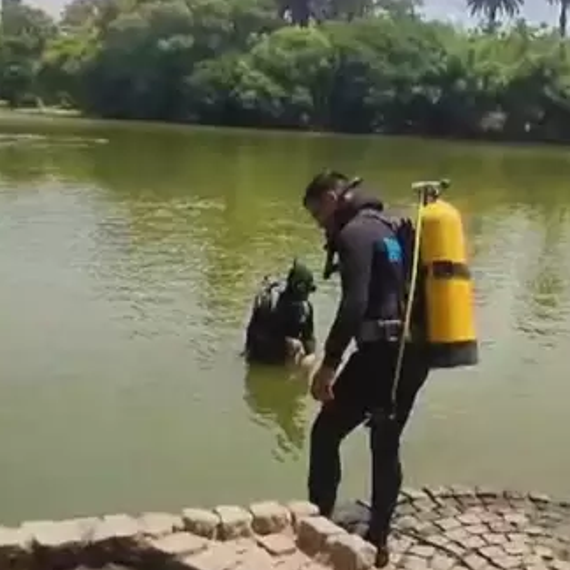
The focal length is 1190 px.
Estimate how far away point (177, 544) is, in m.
5.062
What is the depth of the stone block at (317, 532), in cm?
531.8
